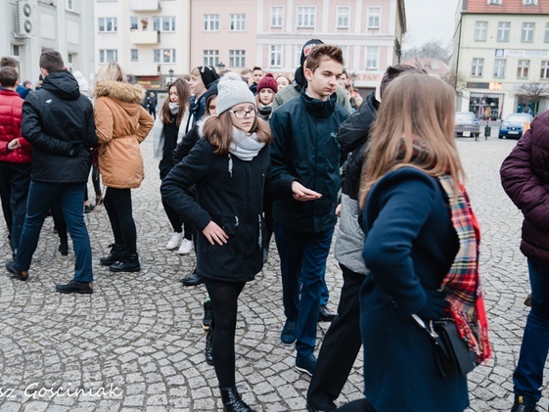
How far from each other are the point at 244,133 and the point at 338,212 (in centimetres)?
76

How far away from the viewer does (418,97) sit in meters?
1.99

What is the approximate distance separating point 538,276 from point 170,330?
8.76 ft

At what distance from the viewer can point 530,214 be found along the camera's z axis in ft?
9.63

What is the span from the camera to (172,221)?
6.46 metres

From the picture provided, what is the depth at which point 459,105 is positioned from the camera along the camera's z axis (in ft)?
192

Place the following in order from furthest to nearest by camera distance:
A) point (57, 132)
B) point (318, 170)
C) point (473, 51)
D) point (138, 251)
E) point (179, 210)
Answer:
point (473, 51), point (138, 251), point (57, 132), point (318, 170), point (179, 210)

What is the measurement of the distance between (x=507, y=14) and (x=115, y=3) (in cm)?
3920

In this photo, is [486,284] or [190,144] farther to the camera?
[486,284]

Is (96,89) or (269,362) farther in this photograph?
(96,89)

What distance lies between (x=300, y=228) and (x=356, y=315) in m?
0.82

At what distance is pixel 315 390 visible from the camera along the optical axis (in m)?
3.08

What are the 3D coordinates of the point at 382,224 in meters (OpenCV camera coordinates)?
(0.37, 0.06, 1.84)

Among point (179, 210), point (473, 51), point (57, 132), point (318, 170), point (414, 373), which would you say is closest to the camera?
point (414, 373)

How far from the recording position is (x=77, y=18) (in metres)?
24.7

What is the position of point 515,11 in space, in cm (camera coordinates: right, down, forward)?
(2440, -1975, 5458)

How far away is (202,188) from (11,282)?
10.1ft

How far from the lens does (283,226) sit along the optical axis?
3.67m

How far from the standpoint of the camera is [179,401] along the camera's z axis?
10.6 feet

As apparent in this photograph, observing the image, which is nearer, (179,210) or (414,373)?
(414,373)

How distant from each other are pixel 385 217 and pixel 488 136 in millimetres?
32868

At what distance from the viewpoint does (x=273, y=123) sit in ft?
11.9

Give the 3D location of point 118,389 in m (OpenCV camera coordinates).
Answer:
(-0.98, 1.16, 3.34)
